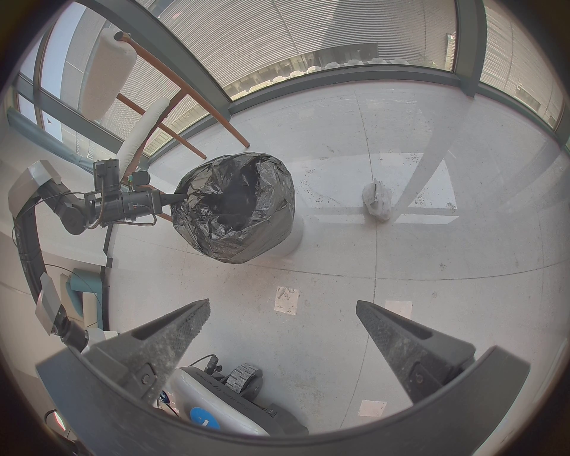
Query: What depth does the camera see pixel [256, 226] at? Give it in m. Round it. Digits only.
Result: 0.25
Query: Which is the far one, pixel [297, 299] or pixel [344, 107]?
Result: pixel [344, 107]
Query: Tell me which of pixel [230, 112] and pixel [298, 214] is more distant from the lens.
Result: pixel [230, 112]
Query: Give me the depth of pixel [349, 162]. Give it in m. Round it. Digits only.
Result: 0.47
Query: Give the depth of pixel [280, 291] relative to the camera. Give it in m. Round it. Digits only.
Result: 0.46
